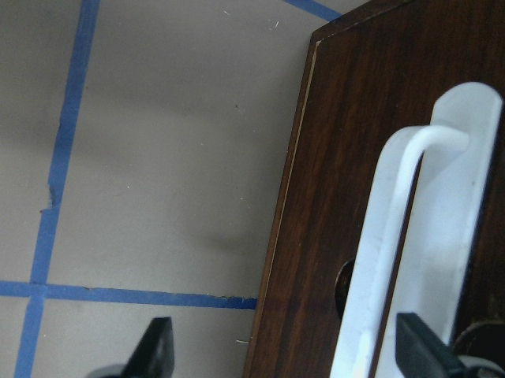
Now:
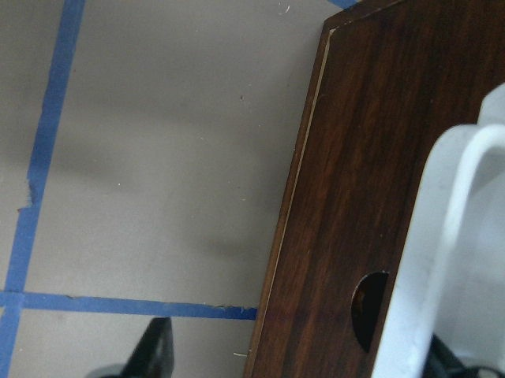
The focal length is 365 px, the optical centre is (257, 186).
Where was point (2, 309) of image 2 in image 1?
[28, 299]
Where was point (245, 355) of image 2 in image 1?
[247, 342]
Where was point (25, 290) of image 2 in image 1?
[48, 282]
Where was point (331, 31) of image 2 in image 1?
[318, 42]
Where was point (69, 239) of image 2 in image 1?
[85, 237]
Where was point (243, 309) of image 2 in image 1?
[244, 299]
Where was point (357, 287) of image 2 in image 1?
[339, 273]
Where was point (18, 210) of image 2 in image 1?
[41, 211]
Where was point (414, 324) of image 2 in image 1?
[368, 293]
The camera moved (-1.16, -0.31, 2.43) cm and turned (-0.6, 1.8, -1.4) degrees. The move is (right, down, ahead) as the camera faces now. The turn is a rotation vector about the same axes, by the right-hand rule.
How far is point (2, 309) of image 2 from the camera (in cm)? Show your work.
Match in image 1: (28, 299)
Lens distortion: small
Without the rotation = (28, 299) rotated by (0.6, -1.8, 1.4) degrees = (10, 291)
Shift in y = 291 - 309 = -18 px
Pixels from centre = 291 - 186 = 105 px
Depth = (focal length * move down - pixels from centre * move ahead) / shift = (365 * (-0.31) - 105 * 2.43) / (-18) = (-113.15 - 255.15) / (-18) = -368.3 / (-18) = 20.5 cm
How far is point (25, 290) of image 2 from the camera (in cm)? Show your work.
Match in image 1: (48, 282)
Lens distortion: small
Without the rotation = (48, 282) rotated by (0.6, -1.8, 1.4) degrees = (31, 274)
Shift in y = 274 - 290 = -16 px
Pixels from centre = 274 - 186 = 88 px
Depth = (focal length * move down - pixels from centre * move ahead) / shift = (365 * (-0.31) - 88 * 2.43) / (-16) = (-113.15 - 213.84) / (-16) = -326.99 / (-16) = 20.4 cm
